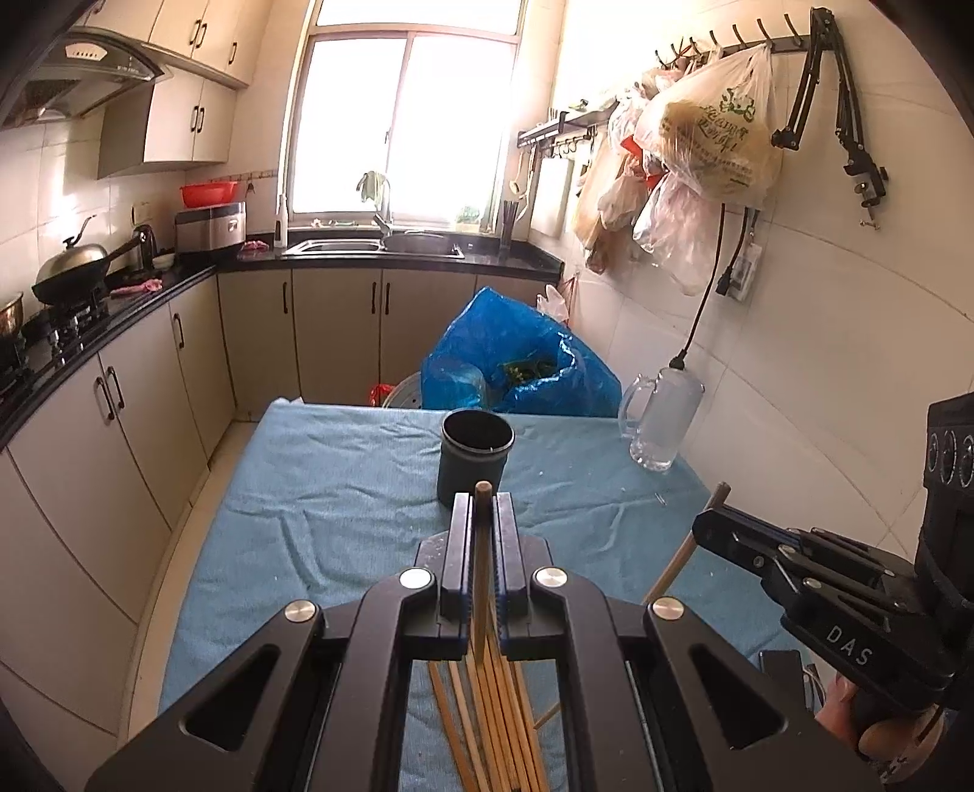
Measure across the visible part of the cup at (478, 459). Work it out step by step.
Real span ≈ 7.3 cm
Edges: (439, 457), (506, 462)
Span in the image = sqrt((506 - 439)^2 + (462 - 457)^2) = 67 px
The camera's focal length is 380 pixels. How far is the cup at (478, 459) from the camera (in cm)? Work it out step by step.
Depth = focal length * real span / span in the image = 380 * 7.3 / 67 = 41.4 cm
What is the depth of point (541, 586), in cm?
7.6
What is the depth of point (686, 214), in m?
0.608
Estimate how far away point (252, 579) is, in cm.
29.5
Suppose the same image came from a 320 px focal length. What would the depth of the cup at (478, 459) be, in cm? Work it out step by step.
Depth = focal length * real span / span in the image = 320 * 7.3 / 67 = 34.9 cm
